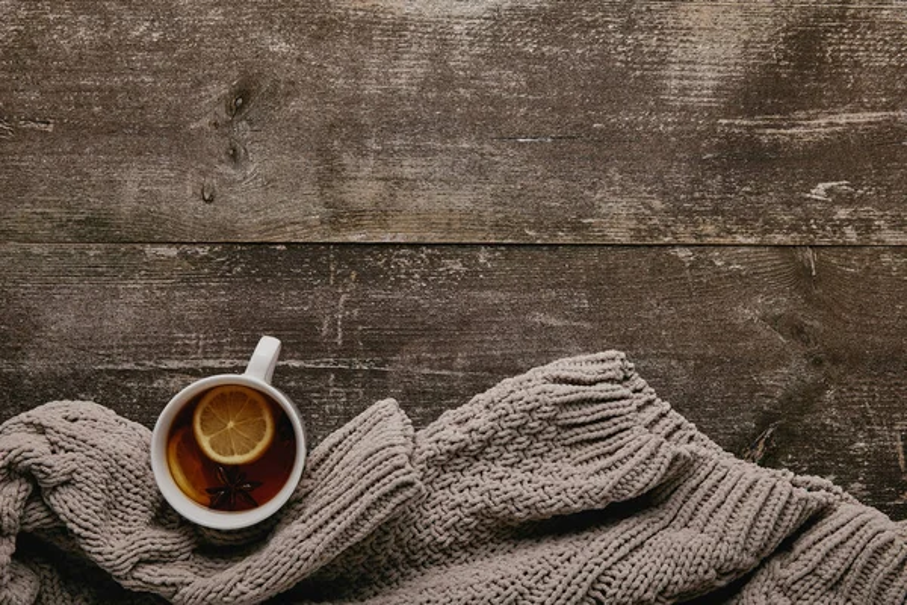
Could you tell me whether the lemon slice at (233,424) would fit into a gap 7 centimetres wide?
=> yes
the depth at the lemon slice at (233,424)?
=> about 81.3 centimetres
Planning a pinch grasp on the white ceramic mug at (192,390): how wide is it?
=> about 8.8 centimetres
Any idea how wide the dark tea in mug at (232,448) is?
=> about 7.5 centimetres
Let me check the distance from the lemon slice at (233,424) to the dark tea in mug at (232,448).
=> about 1.4 centimetres
